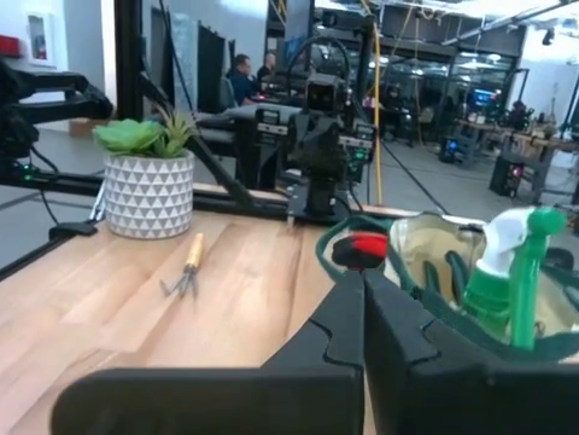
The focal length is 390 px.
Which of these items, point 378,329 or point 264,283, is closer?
point 378,329

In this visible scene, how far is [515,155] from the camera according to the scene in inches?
192.67

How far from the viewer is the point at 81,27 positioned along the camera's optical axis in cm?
527.3

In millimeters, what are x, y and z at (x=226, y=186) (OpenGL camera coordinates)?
(-118, 58, -759)

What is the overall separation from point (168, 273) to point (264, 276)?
0.13 m

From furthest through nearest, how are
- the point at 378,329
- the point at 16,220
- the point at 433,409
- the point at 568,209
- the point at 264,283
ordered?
the point at 568,209 → the point at 16,220 → the point at 264,283 → the point at 378,329 → the point at 433,409

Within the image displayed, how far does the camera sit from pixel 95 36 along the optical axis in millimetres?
5371

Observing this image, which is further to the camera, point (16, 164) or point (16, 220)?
point (16, 220)

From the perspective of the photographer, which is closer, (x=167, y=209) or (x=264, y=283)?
(x=264, y=283)

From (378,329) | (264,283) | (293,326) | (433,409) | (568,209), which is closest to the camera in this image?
(433,409)

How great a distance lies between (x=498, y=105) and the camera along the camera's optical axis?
215.85 inches

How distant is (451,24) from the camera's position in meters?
5.62

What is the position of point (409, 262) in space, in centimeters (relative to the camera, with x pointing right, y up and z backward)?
(12.5, -4.7, -39.5)

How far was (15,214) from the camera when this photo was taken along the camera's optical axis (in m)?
2.98

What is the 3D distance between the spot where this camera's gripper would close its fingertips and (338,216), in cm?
65.3

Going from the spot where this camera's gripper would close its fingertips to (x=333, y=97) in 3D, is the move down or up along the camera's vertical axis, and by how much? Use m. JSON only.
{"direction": "up", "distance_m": 0.192}

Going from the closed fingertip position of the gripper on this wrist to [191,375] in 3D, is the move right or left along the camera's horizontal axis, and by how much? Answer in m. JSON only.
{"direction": "left", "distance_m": 0.029}

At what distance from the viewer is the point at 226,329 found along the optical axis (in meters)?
0.43

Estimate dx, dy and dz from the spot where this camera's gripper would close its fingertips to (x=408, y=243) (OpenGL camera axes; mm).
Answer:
(100, -7, -278)

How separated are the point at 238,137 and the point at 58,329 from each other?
0.91 metres

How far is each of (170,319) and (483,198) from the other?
16.148 feet

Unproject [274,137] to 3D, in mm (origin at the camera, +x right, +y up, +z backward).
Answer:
(-21, 121, -597)

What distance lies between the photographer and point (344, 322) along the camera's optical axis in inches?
2.81

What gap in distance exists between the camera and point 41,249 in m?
0.56

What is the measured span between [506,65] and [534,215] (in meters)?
6.43

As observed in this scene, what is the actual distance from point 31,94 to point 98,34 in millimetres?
5470

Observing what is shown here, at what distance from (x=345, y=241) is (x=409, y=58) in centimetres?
614.5
